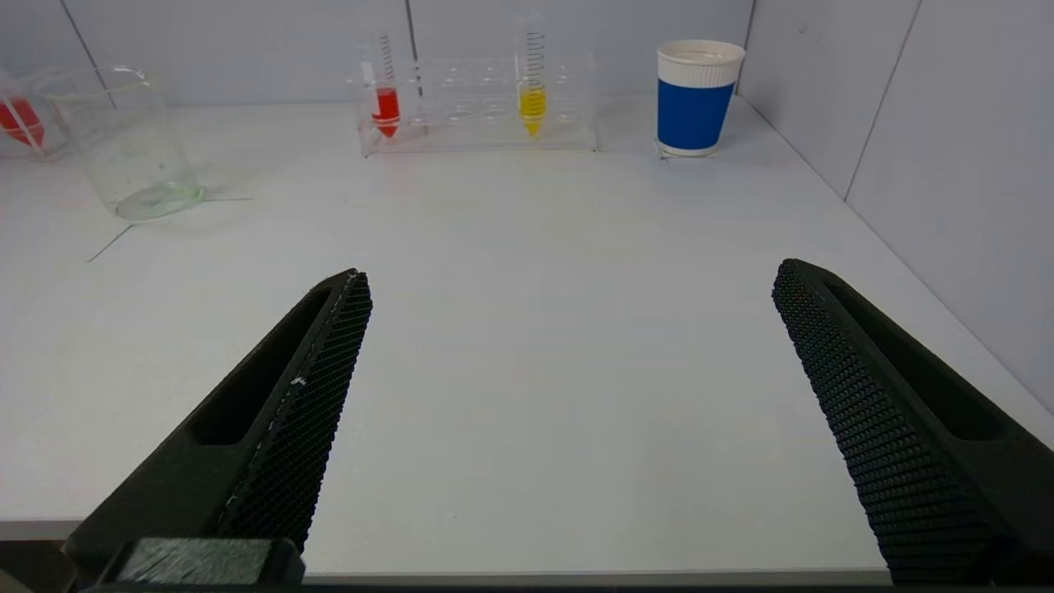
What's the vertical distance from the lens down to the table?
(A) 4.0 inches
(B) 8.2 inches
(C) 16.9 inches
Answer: (B) 8.2 inches
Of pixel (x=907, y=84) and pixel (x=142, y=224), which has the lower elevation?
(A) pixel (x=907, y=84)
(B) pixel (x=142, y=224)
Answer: (B) pixel (x=142, y=224)
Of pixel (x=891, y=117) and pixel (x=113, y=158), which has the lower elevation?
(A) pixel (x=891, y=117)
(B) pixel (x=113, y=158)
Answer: (B) pixel (x=113, y=158)
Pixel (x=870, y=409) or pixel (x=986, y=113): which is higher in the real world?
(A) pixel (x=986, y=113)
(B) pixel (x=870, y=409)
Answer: (B) pixel (x=870, y=409)
